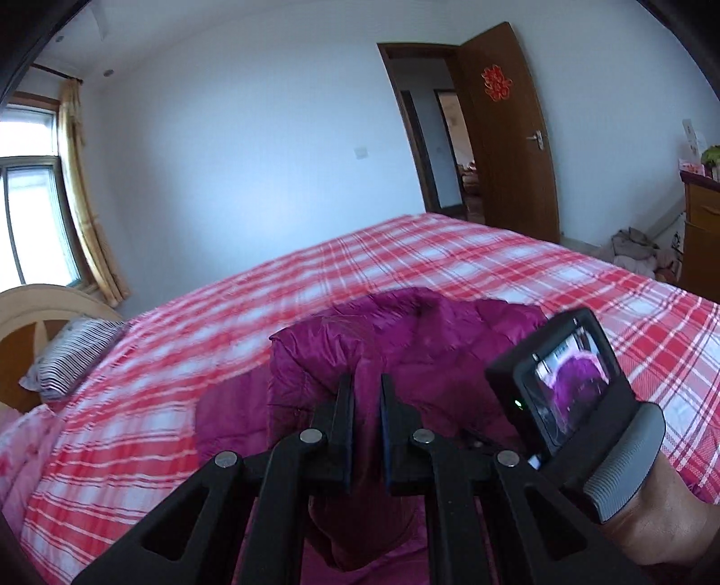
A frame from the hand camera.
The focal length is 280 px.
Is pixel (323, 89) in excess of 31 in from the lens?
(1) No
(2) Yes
(2) Yes
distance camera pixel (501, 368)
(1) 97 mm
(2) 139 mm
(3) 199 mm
(2) 139 mm
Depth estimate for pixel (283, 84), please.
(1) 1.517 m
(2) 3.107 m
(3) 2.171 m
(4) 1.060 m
(1) 1.517 m
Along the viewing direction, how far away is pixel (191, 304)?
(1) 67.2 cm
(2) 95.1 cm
(2) 95.1 cm
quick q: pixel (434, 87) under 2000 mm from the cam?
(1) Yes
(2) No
(2) No
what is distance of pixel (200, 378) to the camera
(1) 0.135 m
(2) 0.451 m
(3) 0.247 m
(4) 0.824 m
(2) 0.451 m
